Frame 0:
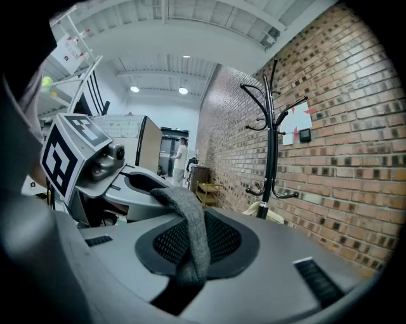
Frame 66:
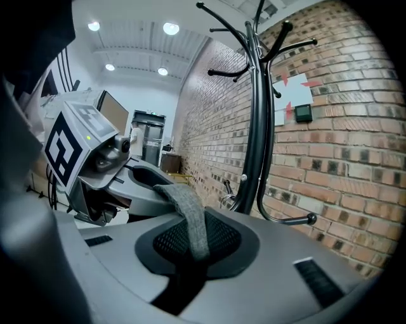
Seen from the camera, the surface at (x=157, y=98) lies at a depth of 14 ft.
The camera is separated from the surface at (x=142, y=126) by 14 ft.
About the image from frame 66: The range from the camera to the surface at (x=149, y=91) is 13 ft.
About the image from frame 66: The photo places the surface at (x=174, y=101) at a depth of 15 ft.
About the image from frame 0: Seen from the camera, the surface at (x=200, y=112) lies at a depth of 17 ft.
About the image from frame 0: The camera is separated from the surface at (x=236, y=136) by 5 ft.
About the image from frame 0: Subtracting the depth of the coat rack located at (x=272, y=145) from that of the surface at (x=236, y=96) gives 4 ft.
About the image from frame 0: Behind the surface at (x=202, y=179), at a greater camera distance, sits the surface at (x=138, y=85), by 7 ft.
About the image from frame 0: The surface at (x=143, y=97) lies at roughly 16 ft from the camera.
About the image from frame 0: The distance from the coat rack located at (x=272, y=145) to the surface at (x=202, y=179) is 7 ft.
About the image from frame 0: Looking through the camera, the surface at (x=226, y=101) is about 6 ft away.
